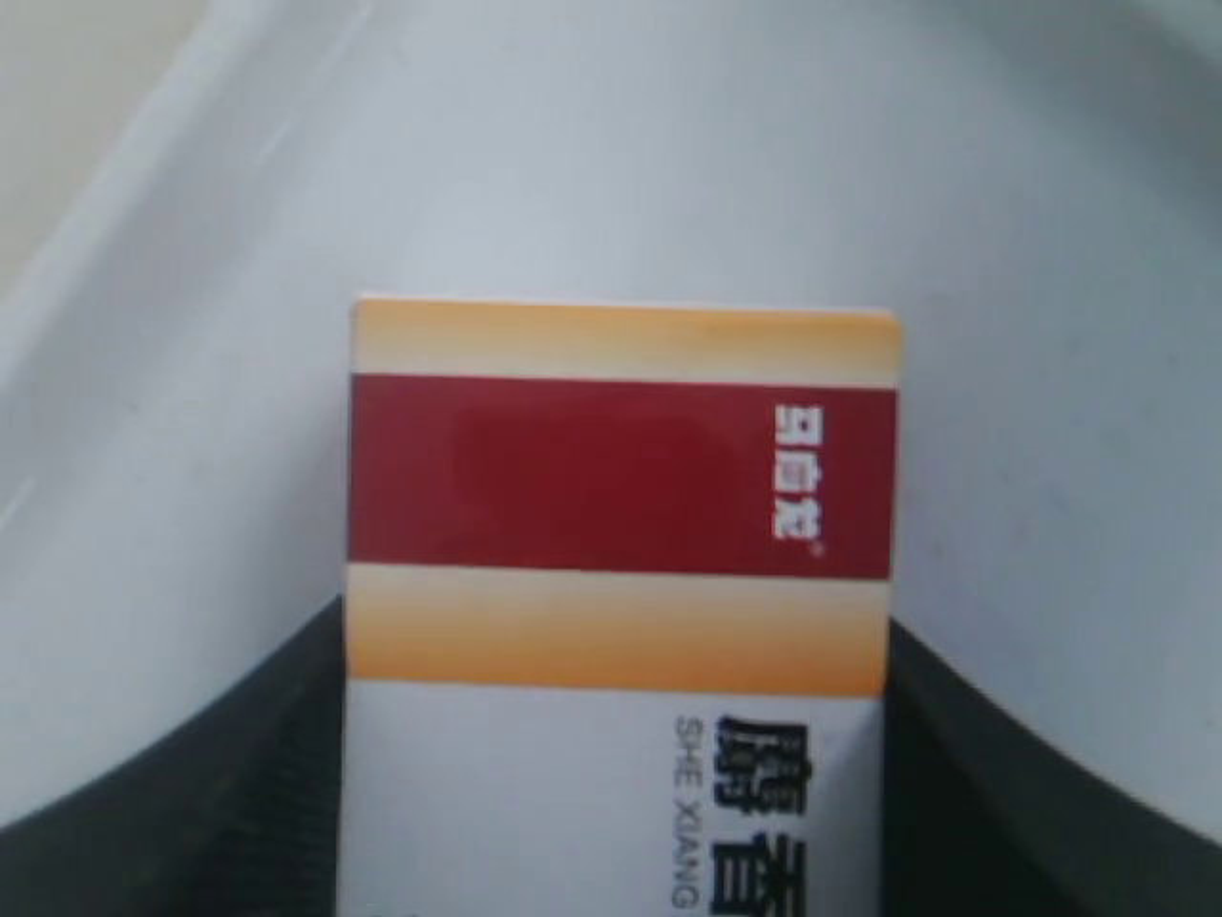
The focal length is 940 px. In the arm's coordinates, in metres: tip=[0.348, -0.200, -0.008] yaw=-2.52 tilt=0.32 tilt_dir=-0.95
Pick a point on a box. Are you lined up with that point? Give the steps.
Box: at (621, 495)
Going straight down, the gripper lands at: (620, 666)
Error right in the picture ≈ 0.000 m
Error up in the picture ≈ 0.024 m
Picture right, in the arm's axes = (cos(yaw), sin(yaw)) = (cos(-2.52), sin(-2.52)) = (-0.813, -0.582)
Picture up, in the arm's axes = (-sin(yaw), cos(yaw)) = (0.582, -0.813)
Move = error right × picture right + error up × picture up = 0.000 × (-0.813, -0.582) + 0.024 × (0.582, -0.813) = (0.014, -0.020) m
Target = tip + move = (0.348, -0.200) + (0.014, -0.020) = (0.362, -0.220) m
Distance to move = √(0.014² + (-0.020)²) = 0.024 m
Lined up (within 0.02 m)? 0.024 ≥ 0.02, so no
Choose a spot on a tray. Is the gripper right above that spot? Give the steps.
Tray: at (667, 155)
Going straight down, the gripper lands at: (620, 666)
Error right in the picture ≈ 0.007 m
Error up in the picture ≈ 0.068 m
Picture right, in the arm's axes = (cos(yaw), sin(yaw)) = (cos(-2.52), sin(-2.52)) = (-0.813, -0.582)
Picture up, in the arm's axes = (-sin(yaw), cos(yaw)) = (0.582, -0.813)
Move = error right × picture right + error up × picture up = 0.007 × (-0.813, -0.582) + 0.068 × (0.582, -0.813) = (0.034, -0.059) m
Target = tip + move = (0.348, -0.200) + (0.034, -0.059) = (0.382, -0.259) m
Distance to move = √(0.034² + (-0.059)²) = 0.068 m
Lined up (within 0.02 m)? 0.068 ≥ 0.02, so no
